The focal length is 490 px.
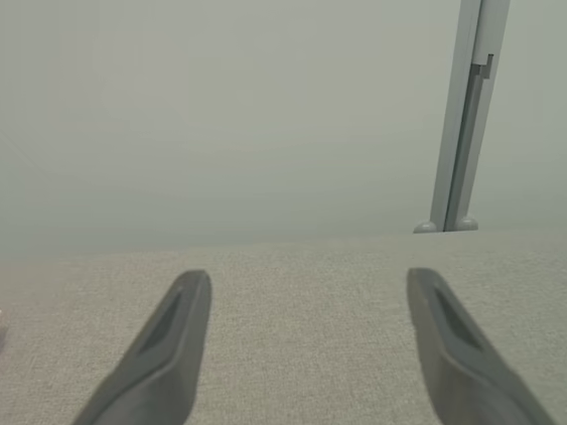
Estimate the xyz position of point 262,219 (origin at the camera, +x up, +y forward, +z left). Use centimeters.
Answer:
(-1.2, 75.7, 3.1)

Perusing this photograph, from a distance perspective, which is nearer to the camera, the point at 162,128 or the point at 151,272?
the point at 151,272

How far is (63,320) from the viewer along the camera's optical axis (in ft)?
1.192

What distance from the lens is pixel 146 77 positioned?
661mm

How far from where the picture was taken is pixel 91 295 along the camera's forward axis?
395 millimetres

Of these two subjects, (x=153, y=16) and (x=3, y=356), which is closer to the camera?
(x=3, y=356)

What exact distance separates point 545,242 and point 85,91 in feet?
1.887

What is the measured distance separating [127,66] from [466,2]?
46.0cm

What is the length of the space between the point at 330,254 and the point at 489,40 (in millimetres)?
454

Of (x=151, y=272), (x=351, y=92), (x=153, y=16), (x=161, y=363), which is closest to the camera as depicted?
(x=161, y=363)

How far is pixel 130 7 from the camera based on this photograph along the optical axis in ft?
2.060

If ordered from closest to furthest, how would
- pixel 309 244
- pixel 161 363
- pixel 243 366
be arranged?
pixel 161 363 → pixel 243 366 → pixel 309 244

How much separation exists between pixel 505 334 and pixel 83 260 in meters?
0.360

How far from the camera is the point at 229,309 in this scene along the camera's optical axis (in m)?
0.367

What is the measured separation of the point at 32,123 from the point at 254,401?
0.537 m

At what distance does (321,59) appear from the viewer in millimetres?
678

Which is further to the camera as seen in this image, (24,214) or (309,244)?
(24,214)

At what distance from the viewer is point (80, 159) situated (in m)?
0.690

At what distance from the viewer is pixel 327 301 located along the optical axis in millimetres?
373

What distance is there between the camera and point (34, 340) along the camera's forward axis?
34.1 centimetres

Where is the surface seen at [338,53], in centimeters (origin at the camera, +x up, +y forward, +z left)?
(21.3, 67.7, -7.6)

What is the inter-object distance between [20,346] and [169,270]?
5.10 inches

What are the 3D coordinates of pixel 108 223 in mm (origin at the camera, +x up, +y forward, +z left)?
(-17, 729, 251)
